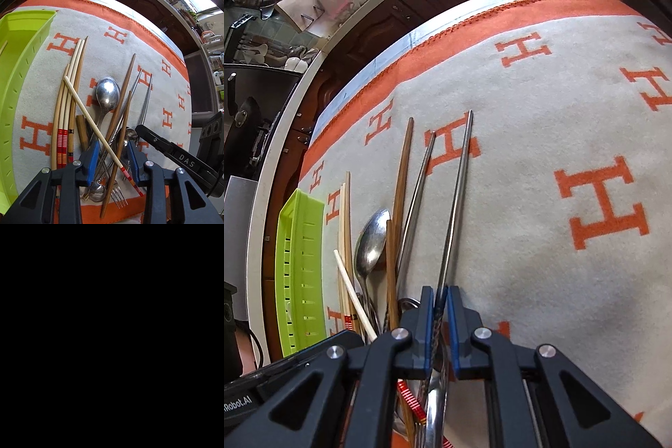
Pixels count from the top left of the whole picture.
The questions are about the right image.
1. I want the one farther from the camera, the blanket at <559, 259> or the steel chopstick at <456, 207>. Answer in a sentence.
The steel chopstick is further away.
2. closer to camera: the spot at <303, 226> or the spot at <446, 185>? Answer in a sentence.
The spot at <446, 185> is closest.
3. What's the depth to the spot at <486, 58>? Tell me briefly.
5.8 in, roughly.
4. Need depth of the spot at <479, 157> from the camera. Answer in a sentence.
The camera is 5.3 in from the spot at <479, 157>.
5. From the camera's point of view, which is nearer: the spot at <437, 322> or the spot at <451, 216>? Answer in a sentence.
I'd say the spot at <437, 322>.
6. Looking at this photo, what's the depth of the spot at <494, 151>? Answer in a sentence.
The camera is 5.1 in from the spot at <494, 151>.
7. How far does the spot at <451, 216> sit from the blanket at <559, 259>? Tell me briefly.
Straight line: 2.8 in.
